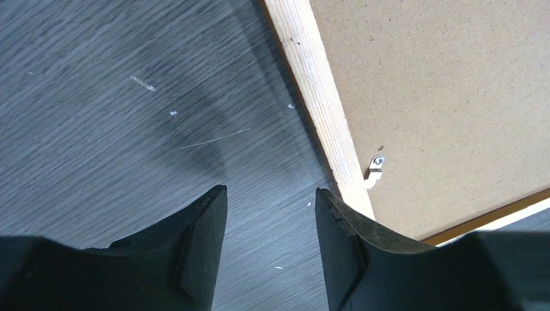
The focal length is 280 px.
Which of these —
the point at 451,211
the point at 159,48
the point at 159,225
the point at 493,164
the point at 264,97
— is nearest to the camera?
the point at 159,225

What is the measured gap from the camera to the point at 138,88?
11.9cm

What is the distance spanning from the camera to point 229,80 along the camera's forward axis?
0.125 m

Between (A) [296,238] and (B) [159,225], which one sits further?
(A) [296,238]

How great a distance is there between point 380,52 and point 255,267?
0.170 m

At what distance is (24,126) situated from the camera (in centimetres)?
11.9

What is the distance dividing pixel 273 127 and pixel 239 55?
40 mm

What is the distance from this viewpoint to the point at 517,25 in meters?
0.128

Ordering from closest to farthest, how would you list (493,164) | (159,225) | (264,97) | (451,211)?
(159,225), (264,97), (493,164), (451,211)

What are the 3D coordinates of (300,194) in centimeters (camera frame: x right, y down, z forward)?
(1.6, 2.4, 17.7)

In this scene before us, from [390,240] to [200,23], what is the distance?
10.3cm

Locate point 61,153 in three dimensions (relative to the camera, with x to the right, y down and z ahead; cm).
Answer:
(-9.9, -0.2, 12.9)

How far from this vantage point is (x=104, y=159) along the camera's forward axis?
136 millimetres

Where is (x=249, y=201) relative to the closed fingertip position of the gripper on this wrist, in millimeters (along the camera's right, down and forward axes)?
(-13, 9, 22)

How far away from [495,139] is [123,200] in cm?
21.8

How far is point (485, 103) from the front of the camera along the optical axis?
15.0 centimetres

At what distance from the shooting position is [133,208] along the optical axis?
15.7 centimetres

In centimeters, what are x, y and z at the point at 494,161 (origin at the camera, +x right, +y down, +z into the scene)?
(14.0, 0.2, 17.7)

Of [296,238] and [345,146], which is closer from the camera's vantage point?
[345,146]

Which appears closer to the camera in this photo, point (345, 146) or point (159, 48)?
point (159, 48)

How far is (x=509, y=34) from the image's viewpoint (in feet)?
0.424

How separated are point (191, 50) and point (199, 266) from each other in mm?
84

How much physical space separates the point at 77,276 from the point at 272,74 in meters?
0.106

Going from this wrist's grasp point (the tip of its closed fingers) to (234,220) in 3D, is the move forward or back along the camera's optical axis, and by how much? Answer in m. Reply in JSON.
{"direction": "forward", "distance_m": 0.029}

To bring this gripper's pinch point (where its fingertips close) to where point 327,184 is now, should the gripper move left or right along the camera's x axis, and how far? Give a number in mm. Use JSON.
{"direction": "right", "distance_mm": 35}

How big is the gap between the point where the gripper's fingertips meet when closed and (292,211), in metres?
0.041

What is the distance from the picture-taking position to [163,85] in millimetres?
121
